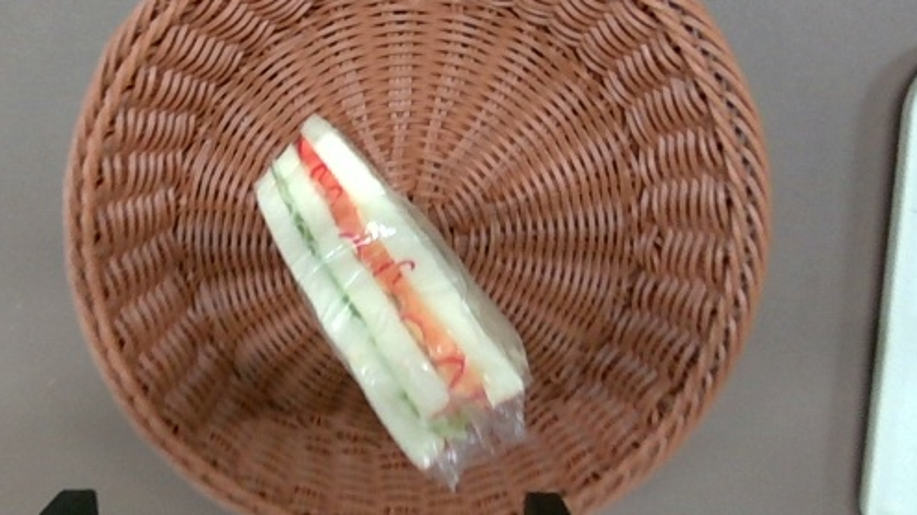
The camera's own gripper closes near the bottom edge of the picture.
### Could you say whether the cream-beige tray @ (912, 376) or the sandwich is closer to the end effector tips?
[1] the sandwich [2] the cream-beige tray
1

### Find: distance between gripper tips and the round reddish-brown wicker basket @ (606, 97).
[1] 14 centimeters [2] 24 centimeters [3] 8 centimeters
2

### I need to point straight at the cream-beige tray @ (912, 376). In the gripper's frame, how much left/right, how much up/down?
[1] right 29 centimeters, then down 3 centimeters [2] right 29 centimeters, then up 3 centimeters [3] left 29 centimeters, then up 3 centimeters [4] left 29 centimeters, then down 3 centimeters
1

